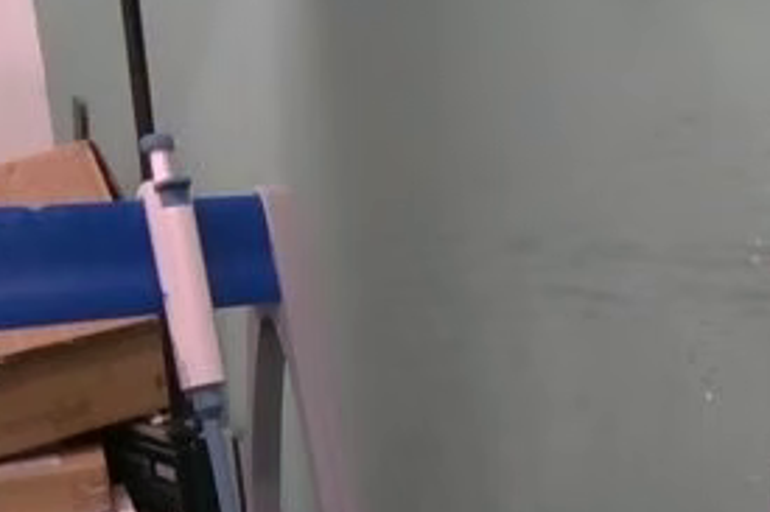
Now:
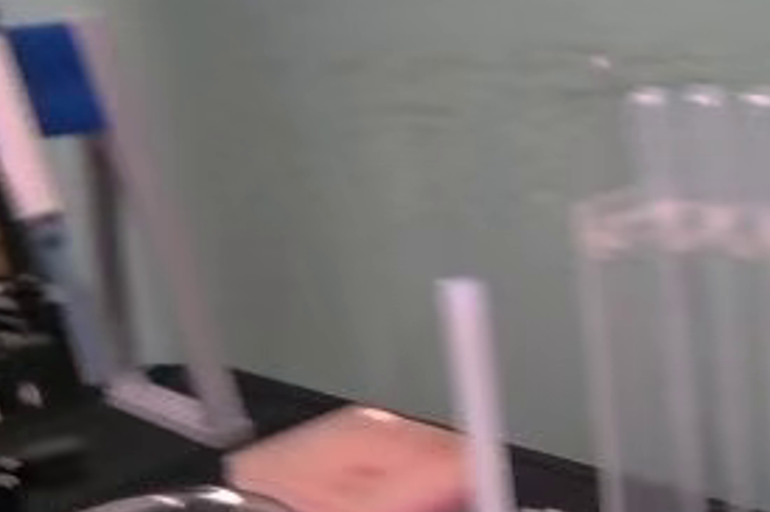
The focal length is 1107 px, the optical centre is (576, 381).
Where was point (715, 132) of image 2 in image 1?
out of view
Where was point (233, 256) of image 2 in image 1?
[387, 418]
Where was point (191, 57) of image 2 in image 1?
[372, 224]
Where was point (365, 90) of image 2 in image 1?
[535, 272]
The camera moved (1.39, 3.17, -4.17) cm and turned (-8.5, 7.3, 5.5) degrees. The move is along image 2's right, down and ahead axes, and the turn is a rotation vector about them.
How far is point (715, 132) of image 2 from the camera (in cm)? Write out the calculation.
In image 1: out of view, so can't triangulate
Depth ≈ 31.4 cm
